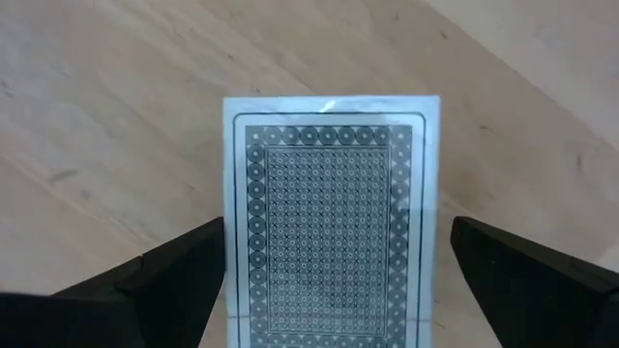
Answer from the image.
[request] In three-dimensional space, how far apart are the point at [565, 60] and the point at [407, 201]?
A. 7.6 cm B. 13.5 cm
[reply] A.
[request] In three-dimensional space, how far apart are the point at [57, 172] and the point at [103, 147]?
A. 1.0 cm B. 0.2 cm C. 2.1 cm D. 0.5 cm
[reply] C.
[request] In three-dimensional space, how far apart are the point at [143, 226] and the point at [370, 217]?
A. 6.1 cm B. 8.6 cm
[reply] B.
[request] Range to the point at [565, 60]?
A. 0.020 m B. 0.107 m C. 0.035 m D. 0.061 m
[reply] B.
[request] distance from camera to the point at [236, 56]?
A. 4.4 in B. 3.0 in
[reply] A.
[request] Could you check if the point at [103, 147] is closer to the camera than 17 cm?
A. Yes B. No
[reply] A.
